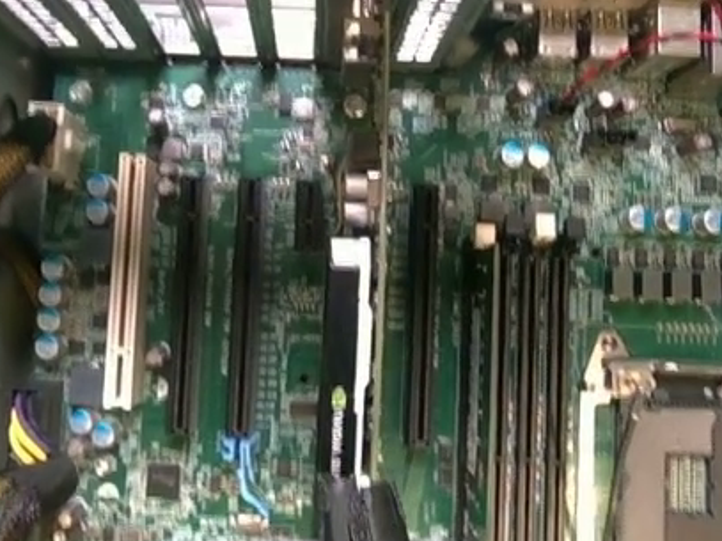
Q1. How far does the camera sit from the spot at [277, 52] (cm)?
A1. Roughly 24.5 centimeters

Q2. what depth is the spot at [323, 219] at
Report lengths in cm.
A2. Roughly 24.8 centimeters

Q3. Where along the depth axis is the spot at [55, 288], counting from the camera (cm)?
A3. Roughly 23.4 centimeters

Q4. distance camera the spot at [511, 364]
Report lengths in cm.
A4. Roughly 25.1 centimeters

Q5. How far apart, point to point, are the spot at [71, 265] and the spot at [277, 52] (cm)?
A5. Roughly 10.6 centimeters

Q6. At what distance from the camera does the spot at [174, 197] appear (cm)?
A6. Roughly 24.3 centimeters

